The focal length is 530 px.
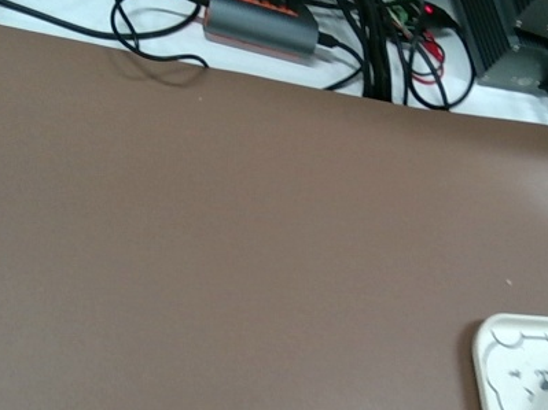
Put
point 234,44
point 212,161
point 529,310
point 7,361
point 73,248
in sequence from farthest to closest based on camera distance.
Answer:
point 234,44
point 529,310
point 212,161
point 73,248
point 7,361

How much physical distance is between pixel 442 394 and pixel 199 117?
10.64 inches

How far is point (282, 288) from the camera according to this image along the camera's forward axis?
363 mm

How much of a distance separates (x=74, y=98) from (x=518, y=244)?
376mm

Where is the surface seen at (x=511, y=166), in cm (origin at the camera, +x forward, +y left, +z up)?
(49.0, -22.4, 3.6)

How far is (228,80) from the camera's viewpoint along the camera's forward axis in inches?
17.15

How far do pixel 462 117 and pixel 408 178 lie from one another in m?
0.101

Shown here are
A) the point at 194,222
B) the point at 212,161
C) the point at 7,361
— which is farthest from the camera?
the point at 212,161

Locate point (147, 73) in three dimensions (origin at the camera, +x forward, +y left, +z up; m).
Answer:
(0.414, 0.093, 0.097)

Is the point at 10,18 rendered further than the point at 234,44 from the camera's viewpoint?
No

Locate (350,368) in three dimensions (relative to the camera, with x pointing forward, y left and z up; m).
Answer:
(0.351, -0.052, -0.111)

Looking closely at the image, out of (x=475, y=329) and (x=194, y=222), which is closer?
(x=194, y=222)

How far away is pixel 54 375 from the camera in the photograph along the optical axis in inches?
11.60

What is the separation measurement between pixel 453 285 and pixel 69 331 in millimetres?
280

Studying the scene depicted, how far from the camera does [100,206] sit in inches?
13.83

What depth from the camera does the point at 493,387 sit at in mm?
376

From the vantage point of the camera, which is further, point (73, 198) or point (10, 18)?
point (10, 18)

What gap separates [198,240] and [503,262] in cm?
26.0

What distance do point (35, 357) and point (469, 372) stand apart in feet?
0.957

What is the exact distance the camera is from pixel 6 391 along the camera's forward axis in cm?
28.4

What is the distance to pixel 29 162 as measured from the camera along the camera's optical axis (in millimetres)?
351

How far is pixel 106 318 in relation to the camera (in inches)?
12.51

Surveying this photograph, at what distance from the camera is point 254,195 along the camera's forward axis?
392mm
